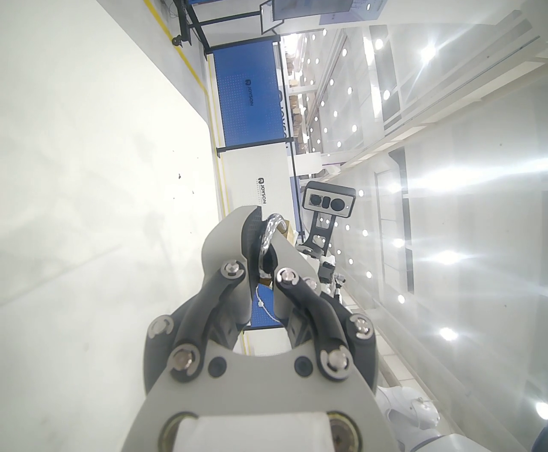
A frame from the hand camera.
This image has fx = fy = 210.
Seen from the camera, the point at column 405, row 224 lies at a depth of 4.02 meters.
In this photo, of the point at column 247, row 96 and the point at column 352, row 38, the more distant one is the point at column 352, row 38.
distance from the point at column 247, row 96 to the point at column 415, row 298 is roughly 4.82 meters
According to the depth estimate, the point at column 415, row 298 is 3.96 meters from the camera.
